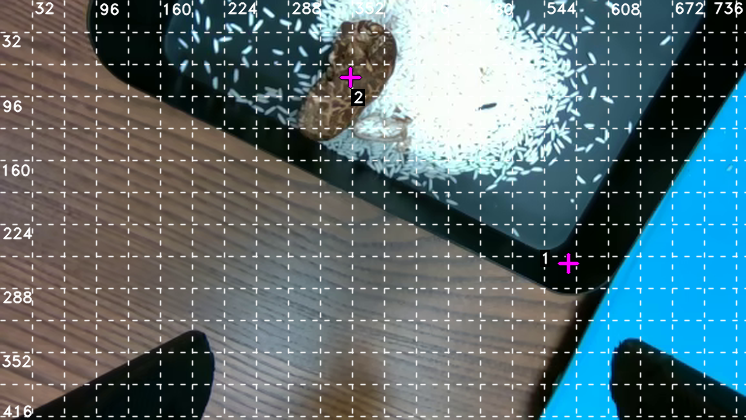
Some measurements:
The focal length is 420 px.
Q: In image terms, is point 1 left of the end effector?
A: nope
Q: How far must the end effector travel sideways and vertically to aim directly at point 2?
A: left by 0.030 m, up by 0.040 m
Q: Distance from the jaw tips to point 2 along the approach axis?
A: around 0.135 m
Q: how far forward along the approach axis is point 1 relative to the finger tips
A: around 0.133 m
